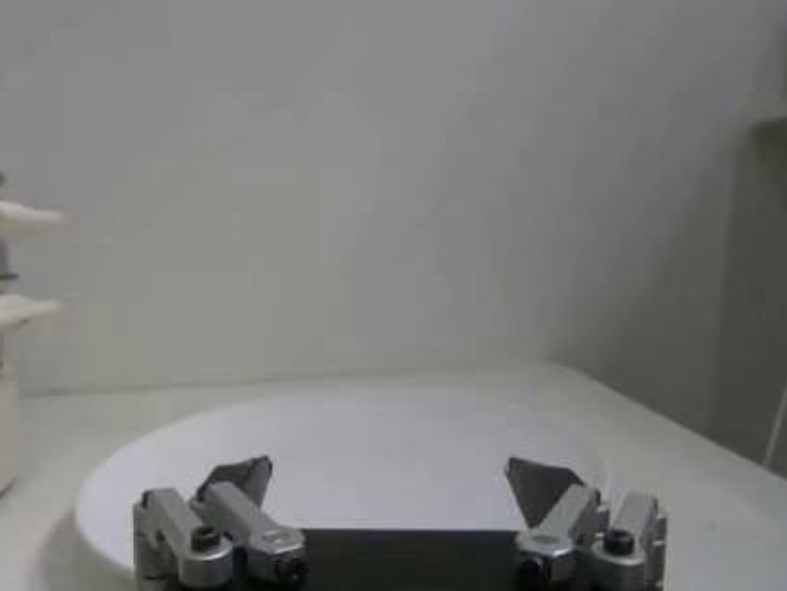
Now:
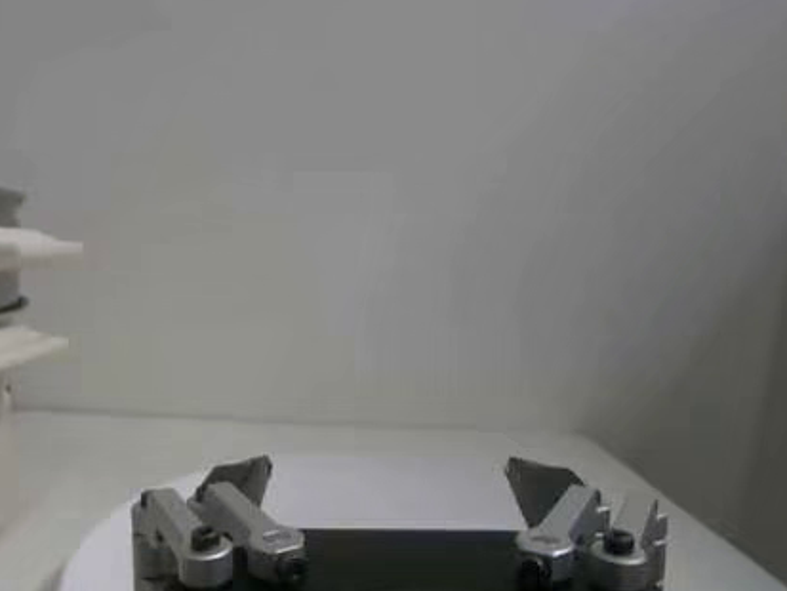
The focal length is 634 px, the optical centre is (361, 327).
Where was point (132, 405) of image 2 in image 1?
[126, 379]
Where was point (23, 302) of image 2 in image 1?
[15, 275]
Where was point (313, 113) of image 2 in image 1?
[268, 80]
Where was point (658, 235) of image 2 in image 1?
[608, 164]
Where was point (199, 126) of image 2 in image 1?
[160, 104]
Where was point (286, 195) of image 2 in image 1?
[251, 162]
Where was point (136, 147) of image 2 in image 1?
[101, 131]
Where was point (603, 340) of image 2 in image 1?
[566, 269]
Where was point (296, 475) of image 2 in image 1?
[285, 413]
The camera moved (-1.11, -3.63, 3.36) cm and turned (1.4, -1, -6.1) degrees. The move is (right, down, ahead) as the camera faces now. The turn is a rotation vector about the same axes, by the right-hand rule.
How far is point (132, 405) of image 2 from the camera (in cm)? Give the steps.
Same point in image 1: (126, 379)
Lens distortion: small
Corrected for the turn = (126, 379) rotated by (-1.4, 1, 6.1) degrees = (133, 370)
Parallax in y = 370 - 405 = -35 px
Pixels from centre = 370 - 327 = 43 px
Depth = (focal length * move down - pixels from centre * move ahead) / parallax = (634 * (-3.63) - 43 * 3.36) / (-35) = (-2301.42 - 144.48) / (-35) = -2445.9 / (-35) = 69.9 cm
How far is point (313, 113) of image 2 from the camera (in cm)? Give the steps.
Same point in image 1: (268, 80)
Lens distortion: small
Corrected for the turn = (268, 80) rotated by (-1.4, 1, 6.1) degrees = (306, 90)
Parallax in y = 90 - 113 = -23 px
Pixels from centre = 90 - 327 = -237 px
Depth = (focal length * move down - pixels from centre * move ahead) / parallax = (634 * (-3.63) - (-237) * 3.36) / (-23) = (-2301.42 - (-796.32)) / (-23) = -1505.1 / (-23) = 65.4 cm
